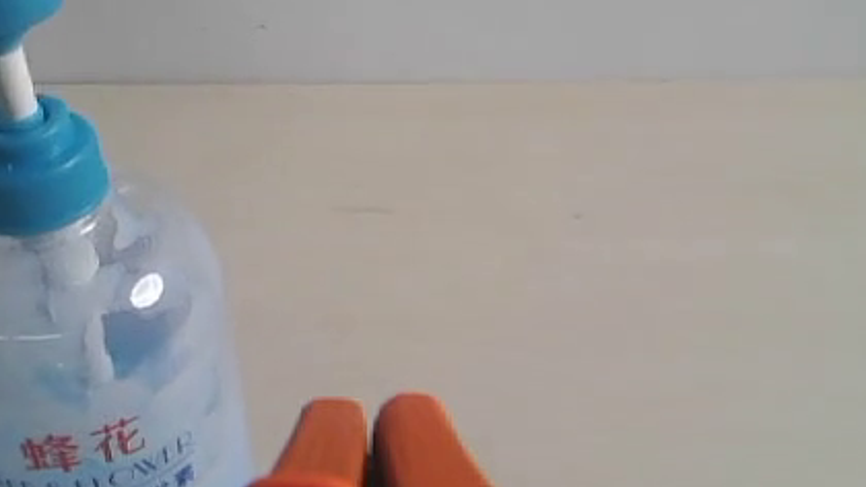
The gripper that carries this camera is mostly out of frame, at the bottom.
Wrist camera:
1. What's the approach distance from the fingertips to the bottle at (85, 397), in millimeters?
125 millimeters
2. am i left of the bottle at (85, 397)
no
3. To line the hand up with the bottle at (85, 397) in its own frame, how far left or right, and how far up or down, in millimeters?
left by 70 millimeters / down by 66 millimeters
